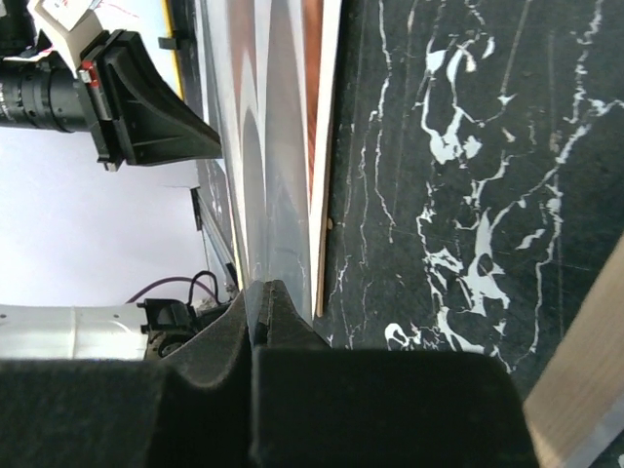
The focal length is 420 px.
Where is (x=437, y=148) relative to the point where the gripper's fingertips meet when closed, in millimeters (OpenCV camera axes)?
(64, -51, 12)

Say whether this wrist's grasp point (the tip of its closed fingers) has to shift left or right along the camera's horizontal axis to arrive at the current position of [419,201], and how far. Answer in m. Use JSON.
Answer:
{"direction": "right", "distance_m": 0.062}

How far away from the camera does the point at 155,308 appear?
538 mm

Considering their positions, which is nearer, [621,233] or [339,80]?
[621,233]

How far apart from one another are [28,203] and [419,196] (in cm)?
74.5

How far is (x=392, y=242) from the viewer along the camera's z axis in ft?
0.671

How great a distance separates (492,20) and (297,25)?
0.448 ft

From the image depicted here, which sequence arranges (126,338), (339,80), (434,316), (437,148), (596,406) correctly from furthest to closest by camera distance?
(126,338) > (339,80) > (434,316) > (437,148) > (596,406)

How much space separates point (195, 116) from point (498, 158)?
0.293 meters

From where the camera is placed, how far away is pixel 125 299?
88.2 centimetres

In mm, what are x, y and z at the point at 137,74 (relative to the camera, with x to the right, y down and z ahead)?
(-137, -126, 325)

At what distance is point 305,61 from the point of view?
0.238m

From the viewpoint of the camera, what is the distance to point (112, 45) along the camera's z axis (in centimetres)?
31.1

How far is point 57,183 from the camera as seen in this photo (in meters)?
0.701

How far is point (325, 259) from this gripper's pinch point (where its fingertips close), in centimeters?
13.9

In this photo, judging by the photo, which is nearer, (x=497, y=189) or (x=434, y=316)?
(x=497, y=189)

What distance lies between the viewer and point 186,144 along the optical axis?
1.202ft

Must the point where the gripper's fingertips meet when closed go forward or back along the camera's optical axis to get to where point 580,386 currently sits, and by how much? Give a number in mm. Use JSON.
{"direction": "back", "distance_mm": 45}

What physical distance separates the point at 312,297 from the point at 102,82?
8.74 inches

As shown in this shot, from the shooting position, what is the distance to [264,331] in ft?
0.309

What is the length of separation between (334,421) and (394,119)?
0.166m

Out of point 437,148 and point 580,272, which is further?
point 437,148

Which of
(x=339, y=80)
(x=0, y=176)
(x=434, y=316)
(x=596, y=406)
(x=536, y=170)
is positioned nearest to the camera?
(x=596, y=406)

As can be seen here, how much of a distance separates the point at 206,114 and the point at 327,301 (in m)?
0.291

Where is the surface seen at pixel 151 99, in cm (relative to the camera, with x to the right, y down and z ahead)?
(-13.0, -10.8, 33.4)

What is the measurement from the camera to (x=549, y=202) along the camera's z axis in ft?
0.405

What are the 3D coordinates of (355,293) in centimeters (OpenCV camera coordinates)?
(2.6, 3.6, 25.6)
